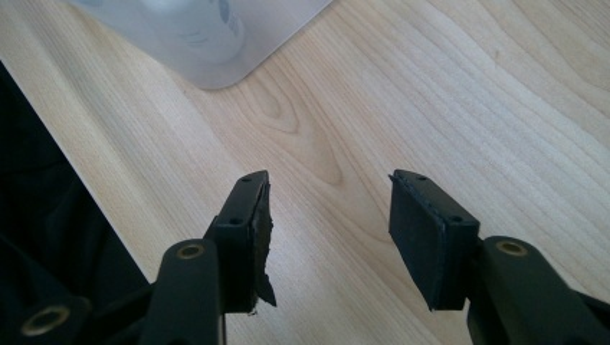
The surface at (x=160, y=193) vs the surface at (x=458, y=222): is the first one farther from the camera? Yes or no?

yes

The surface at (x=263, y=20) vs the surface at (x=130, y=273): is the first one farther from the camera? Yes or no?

no

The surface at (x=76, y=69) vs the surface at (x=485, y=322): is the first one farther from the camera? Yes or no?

yes

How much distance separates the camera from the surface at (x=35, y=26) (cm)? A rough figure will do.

The camera is 20 cm from the surface at (x=35, y=26).

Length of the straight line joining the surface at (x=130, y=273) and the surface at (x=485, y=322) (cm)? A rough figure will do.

Around 26 cm, point to point.

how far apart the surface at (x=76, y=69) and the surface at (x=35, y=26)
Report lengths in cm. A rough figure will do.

My estimate is 4 cm.

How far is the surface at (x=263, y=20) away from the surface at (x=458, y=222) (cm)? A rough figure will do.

Around 15 cm.

